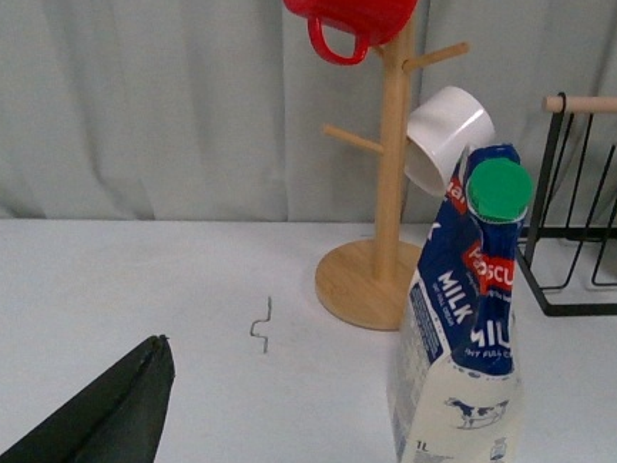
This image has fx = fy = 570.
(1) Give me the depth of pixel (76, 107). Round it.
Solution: Approximately 54 centimeters.
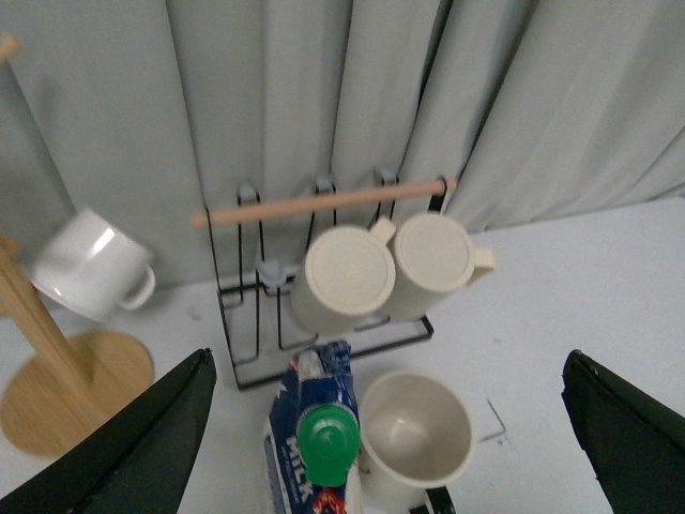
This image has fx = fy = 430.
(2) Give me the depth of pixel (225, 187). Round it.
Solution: Approximately 42 centimeters.
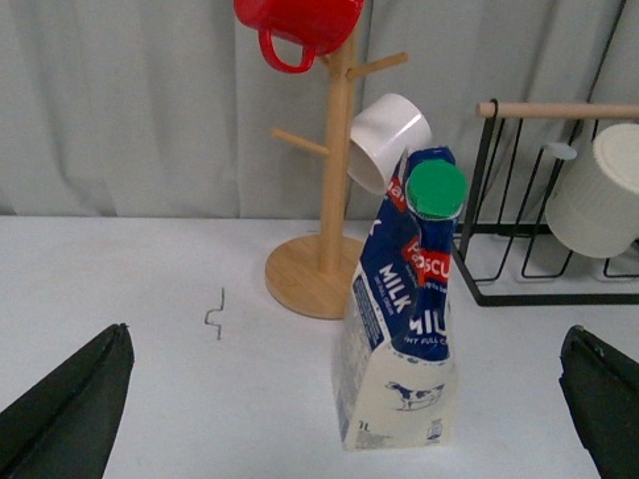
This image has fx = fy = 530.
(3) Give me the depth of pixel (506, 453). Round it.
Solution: Approximately 39 centimeters.
